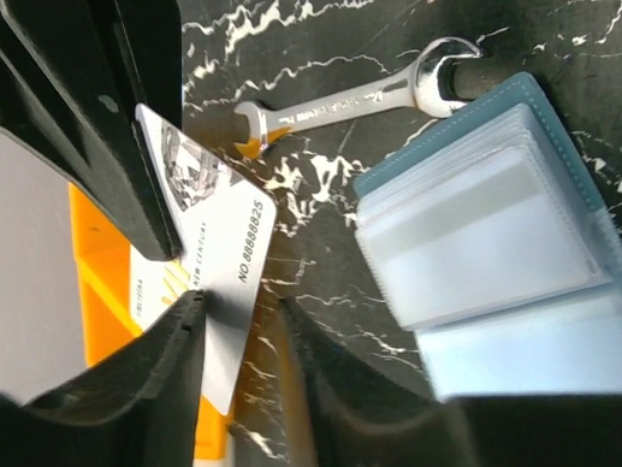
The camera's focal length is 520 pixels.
If a crop box centered on the white credit card @ (223, 211) were slid until it was centered on the chrome open-ended wrench @ (414, 88), would it slide left or right?
A) right
B) left
A)
Applying a synthetic depth-of-field filter focused right near the lens, which would lose more detail, the white credit card @ (223, 211) or the chrome open-ended wrench @ (414, 88)?
A) the white credit card
B) the chrome open-ended wrench
B)
Lowering the maximum range of a depth filter until one of the chrome open-ended wrench @ (414, 88) or the white credit card @ (223, 211) is dropped, which goes first?
A) the white credit card
B) the chrome open-ended wrench
B)
Tracing a straight line with your finger from the chrome open-ended wrench @ (414, 88) toward the white credit card @ (223, 211), do you move left or right?
A) left
B) right
A)
